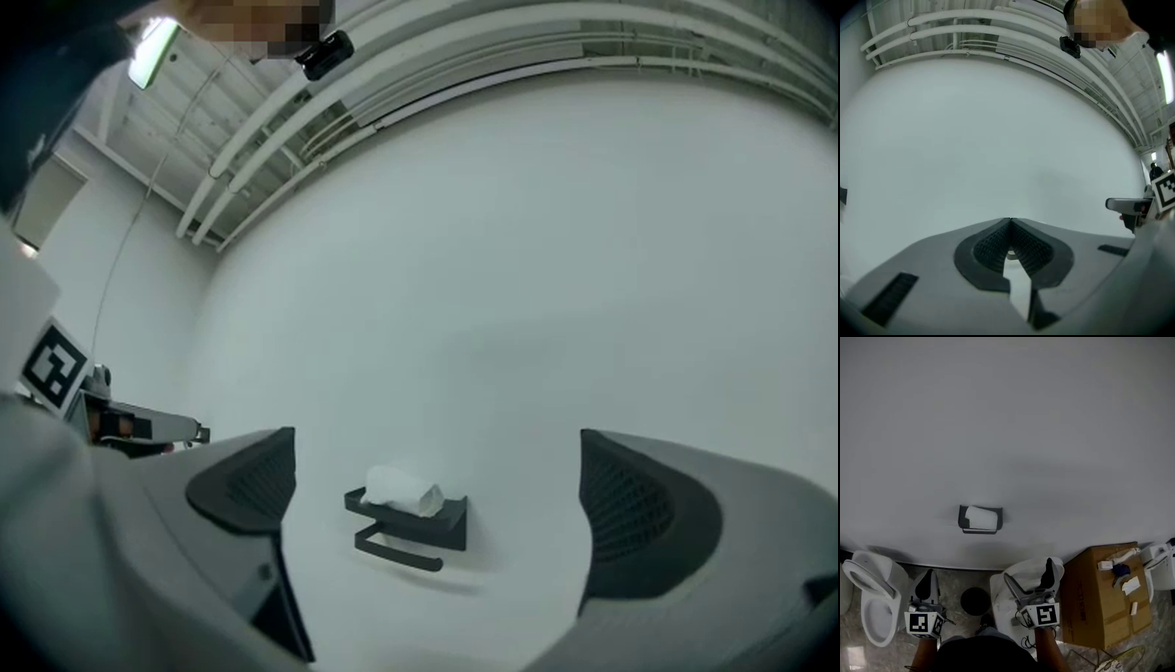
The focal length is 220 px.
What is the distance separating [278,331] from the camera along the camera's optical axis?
2.201ft

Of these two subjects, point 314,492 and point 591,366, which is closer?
point 591,366

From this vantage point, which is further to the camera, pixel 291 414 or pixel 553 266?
pixel 291 414

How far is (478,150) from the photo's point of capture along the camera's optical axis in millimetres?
547

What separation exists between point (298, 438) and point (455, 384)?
1.361 feet

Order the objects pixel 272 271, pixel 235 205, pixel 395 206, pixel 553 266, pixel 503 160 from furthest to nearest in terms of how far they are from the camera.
pixel 235 205 > pixel 272 271 > pixel 395 206 > pixel 503 160 > pixel 553 266

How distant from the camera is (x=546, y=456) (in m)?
0.27

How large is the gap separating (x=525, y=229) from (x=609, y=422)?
376 mm

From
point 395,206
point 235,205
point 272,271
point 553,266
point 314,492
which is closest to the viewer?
point 553,266

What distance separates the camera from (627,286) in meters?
0.28

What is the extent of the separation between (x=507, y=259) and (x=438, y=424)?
12.72 inches

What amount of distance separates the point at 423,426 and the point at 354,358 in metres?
0.22

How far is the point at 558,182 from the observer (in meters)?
0.39

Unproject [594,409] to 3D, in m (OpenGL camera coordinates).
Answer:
(0.248, -0.106, -0.259)

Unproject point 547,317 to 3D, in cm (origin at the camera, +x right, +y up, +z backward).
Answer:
(20.8, 2.9, -32.9)

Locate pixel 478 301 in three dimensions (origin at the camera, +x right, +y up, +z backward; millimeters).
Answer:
(107, 63, -394)

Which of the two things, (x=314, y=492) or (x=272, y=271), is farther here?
(x=272, y=271)

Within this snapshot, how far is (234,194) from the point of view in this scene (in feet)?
3.59

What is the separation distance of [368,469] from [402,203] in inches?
26.79

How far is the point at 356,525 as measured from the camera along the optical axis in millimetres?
352

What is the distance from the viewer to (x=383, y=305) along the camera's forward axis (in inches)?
19.43

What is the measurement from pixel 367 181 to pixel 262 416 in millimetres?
912

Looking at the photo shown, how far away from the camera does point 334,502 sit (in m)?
0.39
